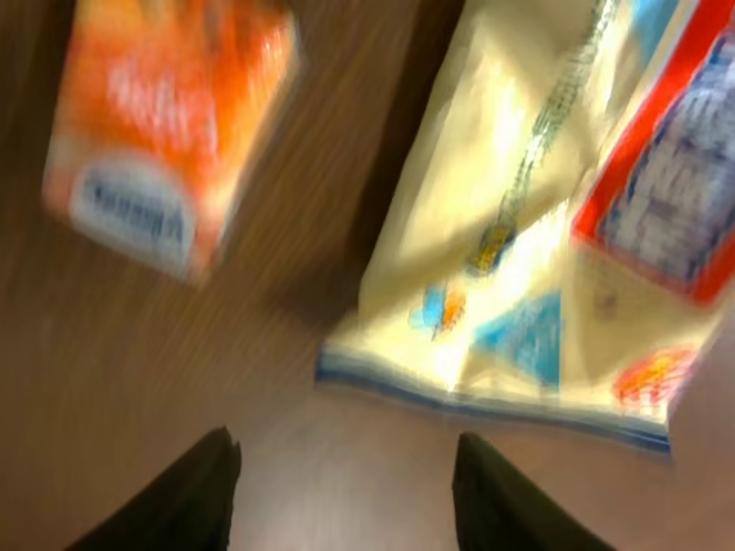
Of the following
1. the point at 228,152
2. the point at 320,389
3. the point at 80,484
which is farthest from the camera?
the point at 80,484

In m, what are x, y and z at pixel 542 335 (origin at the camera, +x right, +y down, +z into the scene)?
(0.059, 0.020, 0.170)

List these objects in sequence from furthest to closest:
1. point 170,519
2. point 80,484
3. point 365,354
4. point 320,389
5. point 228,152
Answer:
point 80,484 → point 320,389 → point 365,354 → point 228,152 → point 170,519

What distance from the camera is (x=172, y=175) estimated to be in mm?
139

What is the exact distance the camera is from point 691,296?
0.157m

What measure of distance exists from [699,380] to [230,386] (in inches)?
7.63

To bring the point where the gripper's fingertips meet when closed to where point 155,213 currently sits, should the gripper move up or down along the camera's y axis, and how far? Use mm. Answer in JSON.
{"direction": "up", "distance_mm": 53}

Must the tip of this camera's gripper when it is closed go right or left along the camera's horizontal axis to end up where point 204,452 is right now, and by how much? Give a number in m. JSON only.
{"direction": "left", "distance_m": 0.022}

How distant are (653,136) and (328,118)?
9.8 cm

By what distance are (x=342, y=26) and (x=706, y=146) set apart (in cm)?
11.1

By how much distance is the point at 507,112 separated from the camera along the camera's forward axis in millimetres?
153

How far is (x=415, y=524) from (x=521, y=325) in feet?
0.432

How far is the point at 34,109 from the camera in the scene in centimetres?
15.3

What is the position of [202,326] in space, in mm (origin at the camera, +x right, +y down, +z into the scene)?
(-64, 20, 191)

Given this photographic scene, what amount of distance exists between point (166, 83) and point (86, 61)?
2.3cm

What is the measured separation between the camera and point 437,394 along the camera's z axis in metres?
0.173

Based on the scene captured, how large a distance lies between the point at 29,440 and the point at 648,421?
0.257 m

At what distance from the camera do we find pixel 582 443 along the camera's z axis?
22.4 centimetres

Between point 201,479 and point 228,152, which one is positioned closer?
point 201,479

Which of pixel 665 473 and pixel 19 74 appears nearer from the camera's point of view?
pixel 19 74

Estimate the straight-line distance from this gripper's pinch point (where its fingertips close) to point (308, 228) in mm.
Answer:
96

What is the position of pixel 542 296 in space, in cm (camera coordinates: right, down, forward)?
(5.9, 0.7, 17.0)

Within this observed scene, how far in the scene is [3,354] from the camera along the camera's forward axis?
0.194 m

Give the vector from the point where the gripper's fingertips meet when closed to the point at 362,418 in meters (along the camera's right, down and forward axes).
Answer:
(0.003, 0.027, 0.119)

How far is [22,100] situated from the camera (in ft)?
0.498

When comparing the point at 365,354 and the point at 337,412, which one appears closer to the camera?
the point at 365,354

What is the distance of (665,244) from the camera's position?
0.155 m
